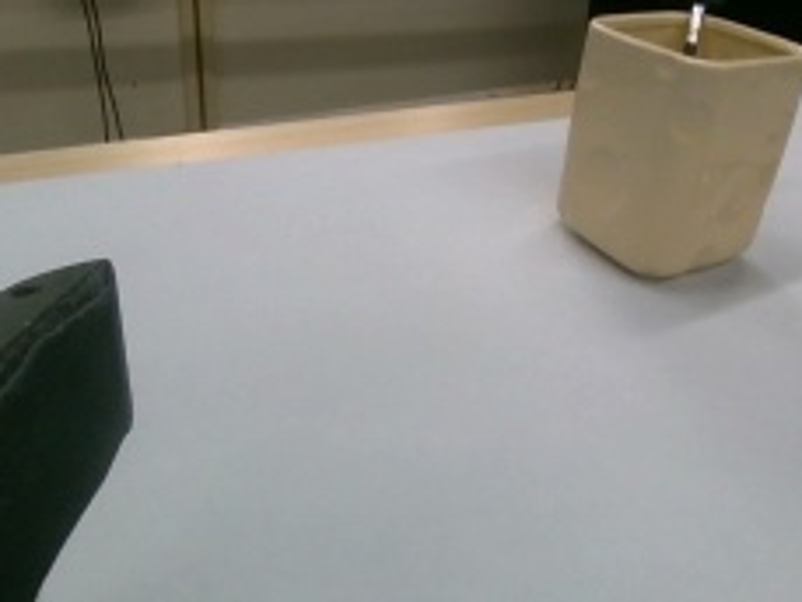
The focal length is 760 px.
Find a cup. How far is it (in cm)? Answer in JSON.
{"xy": [681, 117], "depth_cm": 31.6}
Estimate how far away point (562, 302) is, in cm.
33.9
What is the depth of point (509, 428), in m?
0.267
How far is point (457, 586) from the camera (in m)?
0.210
